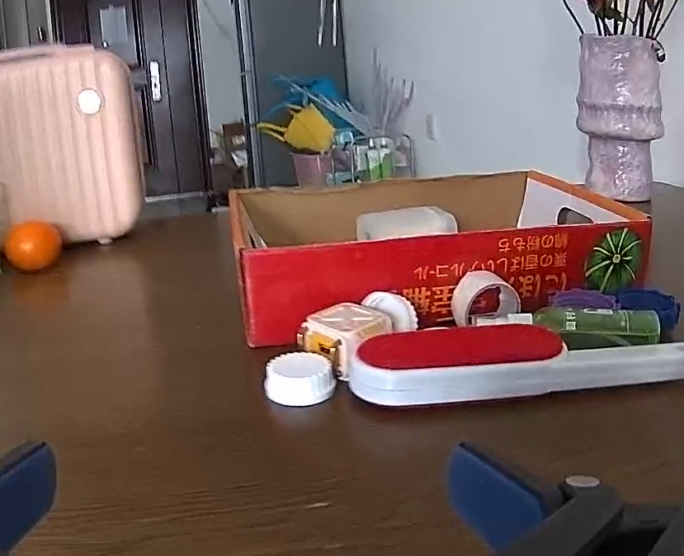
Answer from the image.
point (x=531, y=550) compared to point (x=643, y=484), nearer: Point (x=531, y=550).
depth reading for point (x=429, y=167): 7.3 feet.
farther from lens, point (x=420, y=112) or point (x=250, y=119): Point (x=250, y=119).
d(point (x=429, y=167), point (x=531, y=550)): 7.3 feet.
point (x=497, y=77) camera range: 5.4 feet.
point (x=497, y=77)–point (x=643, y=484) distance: 5.1 feet.
